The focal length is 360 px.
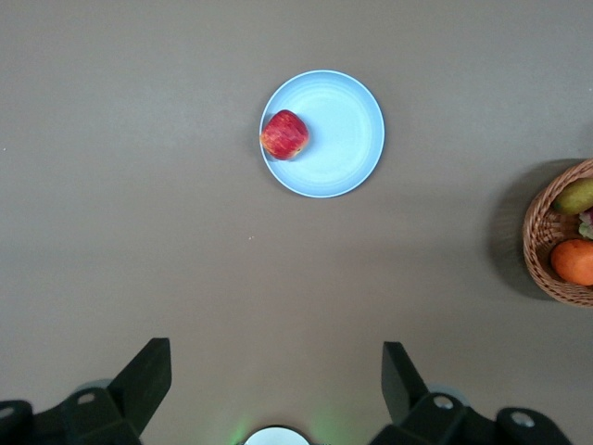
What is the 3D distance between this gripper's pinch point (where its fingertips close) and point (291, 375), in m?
0.575

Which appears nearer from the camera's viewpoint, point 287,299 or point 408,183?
point 408,183

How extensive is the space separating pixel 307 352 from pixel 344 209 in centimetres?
28.2

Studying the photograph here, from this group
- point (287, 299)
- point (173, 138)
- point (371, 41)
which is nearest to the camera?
point (371, 41)

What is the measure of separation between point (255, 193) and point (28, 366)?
22.81 inches

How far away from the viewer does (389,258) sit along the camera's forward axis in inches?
25.11

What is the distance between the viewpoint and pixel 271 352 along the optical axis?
0.684 meters

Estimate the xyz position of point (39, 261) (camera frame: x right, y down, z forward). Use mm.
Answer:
(-484, 66, 663)

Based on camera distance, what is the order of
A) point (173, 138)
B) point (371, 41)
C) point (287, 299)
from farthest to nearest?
point (287, 299)
point (173, 138)
point (371, 41)

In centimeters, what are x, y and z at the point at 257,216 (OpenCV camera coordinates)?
(-7.4, -1.7, 63.0)

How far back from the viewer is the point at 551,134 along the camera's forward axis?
586mm

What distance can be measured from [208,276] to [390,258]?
0.330 m

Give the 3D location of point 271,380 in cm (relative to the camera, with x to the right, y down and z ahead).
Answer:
(-5.3, 30.0, 69.6)

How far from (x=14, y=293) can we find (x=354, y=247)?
25.48 inches

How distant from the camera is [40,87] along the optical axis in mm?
600

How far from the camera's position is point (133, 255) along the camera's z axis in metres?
0.654

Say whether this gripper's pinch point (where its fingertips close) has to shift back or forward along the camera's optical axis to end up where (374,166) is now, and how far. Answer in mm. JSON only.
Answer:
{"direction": "forward", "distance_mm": 420}

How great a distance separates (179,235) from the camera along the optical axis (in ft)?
2.109

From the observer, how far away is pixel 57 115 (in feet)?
1.993

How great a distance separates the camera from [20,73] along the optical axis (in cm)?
59.6

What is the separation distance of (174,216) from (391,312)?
42.9cm

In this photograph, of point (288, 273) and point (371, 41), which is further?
point (288, 273)

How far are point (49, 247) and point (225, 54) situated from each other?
0.473 metres

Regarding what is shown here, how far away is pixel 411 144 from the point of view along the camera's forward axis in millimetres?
597

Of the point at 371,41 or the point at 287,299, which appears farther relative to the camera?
the point at 287,299

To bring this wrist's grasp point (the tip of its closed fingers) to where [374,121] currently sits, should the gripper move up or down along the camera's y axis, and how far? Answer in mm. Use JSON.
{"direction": "up", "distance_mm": 230}

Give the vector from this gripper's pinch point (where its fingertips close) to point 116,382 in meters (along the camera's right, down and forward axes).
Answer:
(-0.049, -0.011, -0.048)
